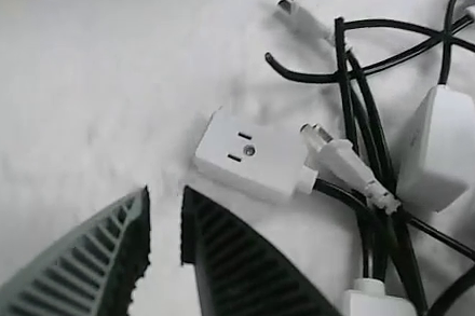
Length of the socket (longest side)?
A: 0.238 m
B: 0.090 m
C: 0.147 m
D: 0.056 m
D
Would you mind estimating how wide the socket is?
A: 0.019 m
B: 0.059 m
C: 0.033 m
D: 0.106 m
C
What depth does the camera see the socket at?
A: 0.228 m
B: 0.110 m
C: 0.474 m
A
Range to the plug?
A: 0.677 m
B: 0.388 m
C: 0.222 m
C
